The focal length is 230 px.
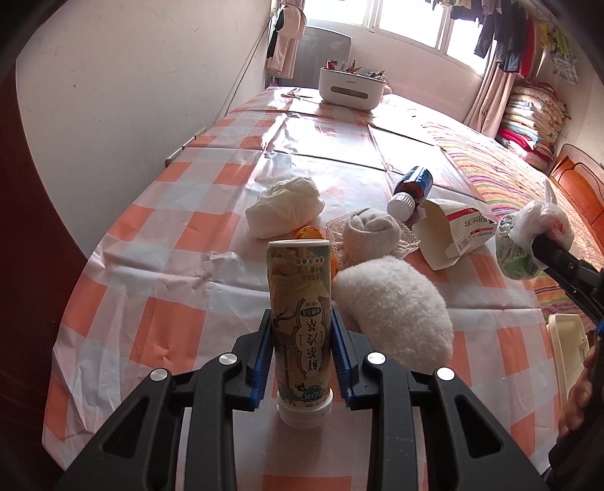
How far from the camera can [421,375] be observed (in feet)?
0.232

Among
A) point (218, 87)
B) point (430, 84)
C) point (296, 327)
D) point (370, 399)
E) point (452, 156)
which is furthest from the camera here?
point (430, 84)

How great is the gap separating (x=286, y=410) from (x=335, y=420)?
0.136ft

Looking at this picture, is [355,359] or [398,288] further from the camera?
[398,288]

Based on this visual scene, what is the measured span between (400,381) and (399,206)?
0.216 metres

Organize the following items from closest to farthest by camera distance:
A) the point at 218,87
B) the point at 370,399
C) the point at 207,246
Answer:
the point at 370,399, the point at 207,246, the point at 218,87

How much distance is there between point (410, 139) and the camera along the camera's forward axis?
1.620 ft

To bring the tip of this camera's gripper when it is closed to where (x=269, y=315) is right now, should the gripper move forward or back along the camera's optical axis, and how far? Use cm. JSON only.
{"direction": "back", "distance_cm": 2.1}

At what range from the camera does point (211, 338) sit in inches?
5.91

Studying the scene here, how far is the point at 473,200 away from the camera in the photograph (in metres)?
0.343

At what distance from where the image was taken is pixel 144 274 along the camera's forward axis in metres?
0.173

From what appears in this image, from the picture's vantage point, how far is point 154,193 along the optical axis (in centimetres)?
24.8

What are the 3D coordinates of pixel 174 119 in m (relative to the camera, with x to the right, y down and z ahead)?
(-0.349, -0.377, 0.484)

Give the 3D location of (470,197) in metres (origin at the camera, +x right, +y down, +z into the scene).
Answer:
(0.325, -0.113, 0.350)

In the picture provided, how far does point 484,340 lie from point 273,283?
21.6 centimetres

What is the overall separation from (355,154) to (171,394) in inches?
16.11

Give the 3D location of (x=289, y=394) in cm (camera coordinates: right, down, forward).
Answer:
(-0.6, 7.2, 10.6)

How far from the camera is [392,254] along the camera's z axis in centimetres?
19.3

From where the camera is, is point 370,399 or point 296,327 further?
point 296,327

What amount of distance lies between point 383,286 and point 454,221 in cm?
14.7

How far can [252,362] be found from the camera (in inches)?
3.11

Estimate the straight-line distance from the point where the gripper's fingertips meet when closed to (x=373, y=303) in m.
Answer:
0.047

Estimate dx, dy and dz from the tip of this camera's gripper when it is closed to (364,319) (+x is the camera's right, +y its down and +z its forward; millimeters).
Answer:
(40, 6, 12)

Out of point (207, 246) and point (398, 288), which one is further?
point (207, 246)

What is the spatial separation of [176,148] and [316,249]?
0.650 m

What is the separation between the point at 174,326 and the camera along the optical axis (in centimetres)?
15.0

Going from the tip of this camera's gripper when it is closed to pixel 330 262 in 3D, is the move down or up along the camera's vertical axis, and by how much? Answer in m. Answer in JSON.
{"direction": "up", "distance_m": 0.032}
